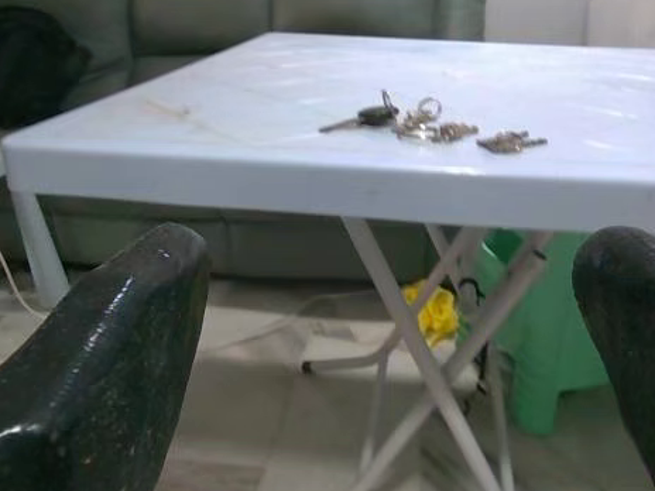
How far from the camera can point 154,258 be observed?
83 mm

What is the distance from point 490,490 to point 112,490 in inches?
30.95

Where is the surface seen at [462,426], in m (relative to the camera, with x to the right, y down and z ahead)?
(0.172, 0.230, 0.731)

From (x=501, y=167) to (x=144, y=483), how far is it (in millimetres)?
366

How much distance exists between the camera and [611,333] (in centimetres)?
8.8

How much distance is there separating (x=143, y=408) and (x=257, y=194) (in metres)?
0.361

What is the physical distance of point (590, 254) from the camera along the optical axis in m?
0.096

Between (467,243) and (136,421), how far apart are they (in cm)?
83.0

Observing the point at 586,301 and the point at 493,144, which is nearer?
the point at 586,301

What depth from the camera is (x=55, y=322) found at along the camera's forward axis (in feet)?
0.224

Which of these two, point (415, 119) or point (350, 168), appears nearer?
point (350, 168)

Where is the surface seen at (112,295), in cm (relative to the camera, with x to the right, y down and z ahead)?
(-2.7, 0.6, 7.2)

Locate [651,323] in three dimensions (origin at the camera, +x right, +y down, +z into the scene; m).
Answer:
(0.044, 0.011, 0.077)

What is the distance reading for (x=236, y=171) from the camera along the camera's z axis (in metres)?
0.424

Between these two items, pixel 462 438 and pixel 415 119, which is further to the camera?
pixel 462 438

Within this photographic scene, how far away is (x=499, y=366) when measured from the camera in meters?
1.075

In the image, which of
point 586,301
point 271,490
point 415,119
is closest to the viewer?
point 586,301

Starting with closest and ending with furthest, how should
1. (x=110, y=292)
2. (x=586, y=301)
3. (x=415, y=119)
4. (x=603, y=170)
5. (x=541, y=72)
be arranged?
(x=110, y=292) → (x=586, y=301) → (x=603, y=170) → (x=415, y=119) → (x=541, y=72)

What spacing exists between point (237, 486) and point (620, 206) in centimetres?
85.1

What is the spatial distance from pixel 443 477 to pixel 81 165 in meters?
0.824

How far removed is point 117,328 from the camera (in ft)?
0.221

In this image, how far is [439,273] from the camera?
99.5 centimetres

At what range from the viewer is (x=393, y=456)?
803mm
